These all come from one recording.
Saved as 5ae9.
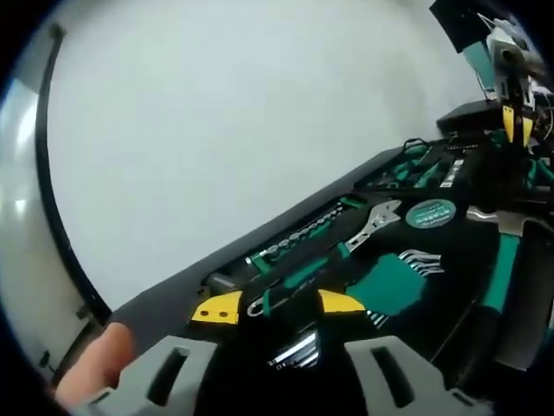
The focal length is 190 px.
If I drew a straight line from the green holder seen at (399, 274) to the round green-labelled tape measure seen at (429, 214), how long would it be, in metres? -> 0.078 m
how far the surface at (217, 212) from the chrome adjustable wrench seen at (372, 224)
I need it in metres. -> 0.398 m
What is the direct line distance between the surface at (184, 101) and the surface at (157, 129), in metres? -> 0.106 m
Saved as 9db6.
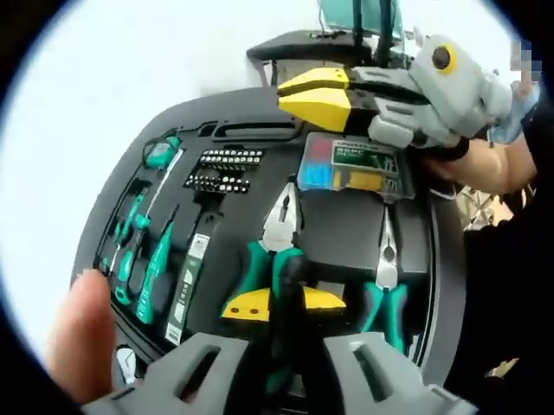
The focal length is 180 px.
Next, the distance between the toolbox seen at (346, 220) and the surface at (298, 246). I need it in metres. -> 0.041 m
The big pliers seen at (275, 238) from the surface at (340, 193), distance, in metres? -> 0.065 m
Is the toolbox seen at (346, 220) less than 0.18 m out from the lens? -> yes
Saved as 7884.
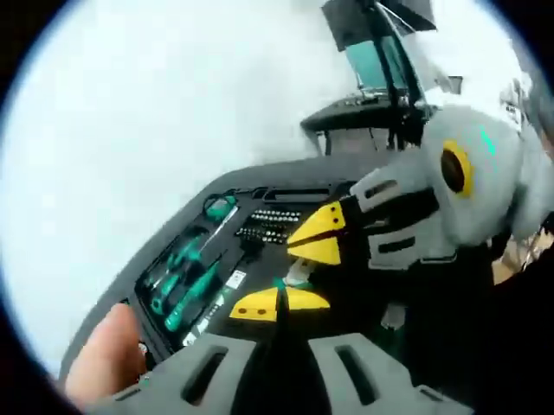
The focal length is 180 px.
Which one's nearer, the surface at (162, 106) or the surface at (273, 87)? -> the surface at (162, 106)
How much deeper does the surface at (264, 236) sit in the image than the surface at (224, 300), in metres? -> 0.061 m
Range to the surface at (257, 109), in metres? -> 0.754 m
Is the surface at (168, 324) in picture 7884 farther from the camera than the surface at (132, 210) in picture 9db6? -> no
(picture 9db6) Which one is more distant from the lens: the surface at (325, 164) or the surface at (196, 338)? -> the surface at (325, 164)
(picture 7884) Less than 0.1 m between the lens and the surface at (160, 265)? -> no
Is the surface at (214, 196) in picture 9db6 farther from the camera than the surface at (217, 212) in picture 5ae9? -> no
